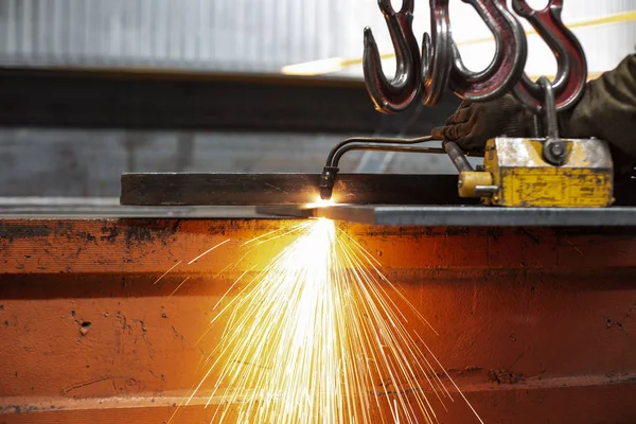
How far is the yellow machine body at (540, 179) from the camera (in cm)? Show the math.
Opposite edges: (459, 172), (613, 171)
Physical size ~ 33.6 cm
Size in the image = sqrt((613 - 459)**2 + (172 - 171)**2) = 154 px
Focal length ~ 550 px
Depth = focal length * physical size / size in the image = 550 * 33.6 / 154 = 120.0 cm
